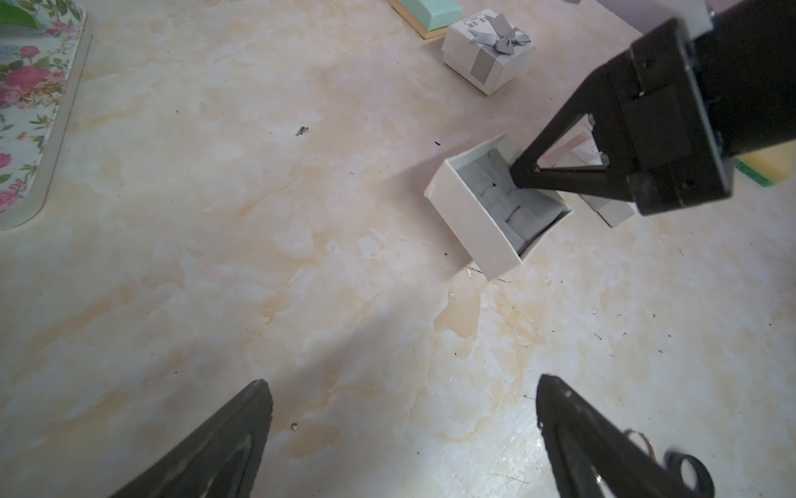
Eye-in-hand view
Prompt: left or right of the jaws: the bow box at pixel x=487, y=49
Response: right

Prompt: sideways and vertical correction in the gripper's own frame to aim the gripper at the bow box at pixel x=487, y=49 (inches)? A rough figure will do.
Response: right by 3 in; up by 5 in

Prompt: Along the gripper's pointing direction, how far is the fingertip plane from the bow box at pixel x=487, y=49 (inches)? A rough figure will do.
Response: roughly 11 in

